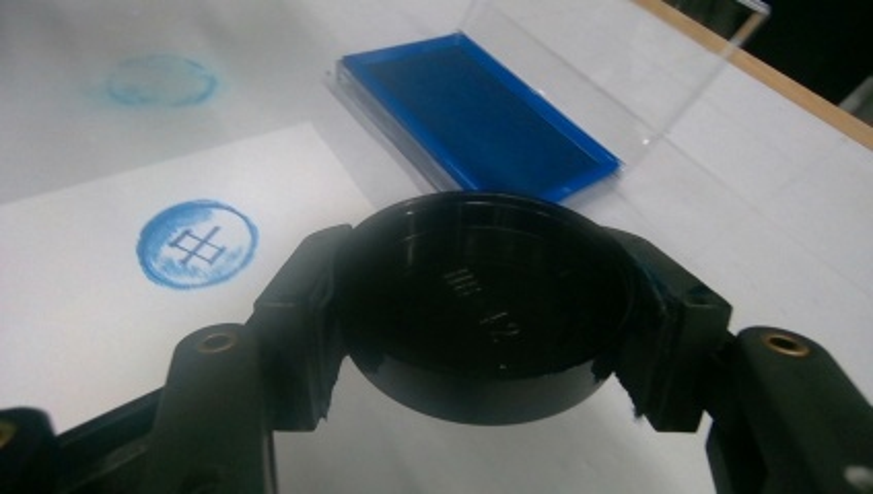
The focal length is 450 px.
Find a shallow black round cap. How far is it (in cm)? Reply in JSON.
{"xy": [486, 287], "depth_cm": 10.7}
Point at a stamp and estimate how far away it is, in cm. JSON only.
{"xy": [198, 239], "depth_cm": 17.1}
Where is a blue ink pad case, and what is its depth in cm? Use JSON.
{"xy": [470, 124], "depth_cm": 22.2}
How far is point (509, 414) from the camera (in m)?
0.077
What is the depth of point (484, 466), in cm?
14.0
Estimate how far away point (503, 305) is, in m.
0.101
